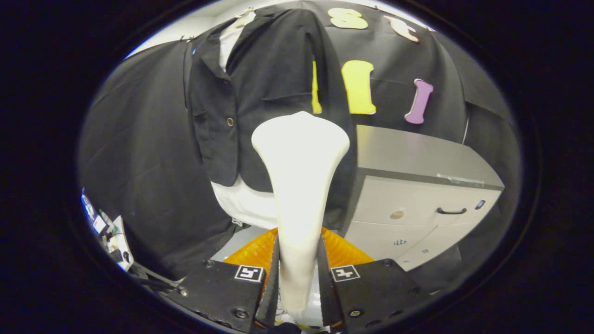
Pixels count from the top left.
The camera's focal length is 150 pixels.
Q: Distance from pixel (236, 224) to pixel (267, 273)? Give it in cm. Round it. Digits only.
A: 28
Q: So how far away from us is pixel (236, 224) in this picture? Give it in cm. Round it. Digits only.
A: 30
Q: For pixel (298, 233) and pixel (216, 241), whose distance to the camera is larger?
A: pixel (216, 241)
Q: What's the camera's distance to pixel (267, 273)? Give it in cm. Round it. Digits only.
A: 6
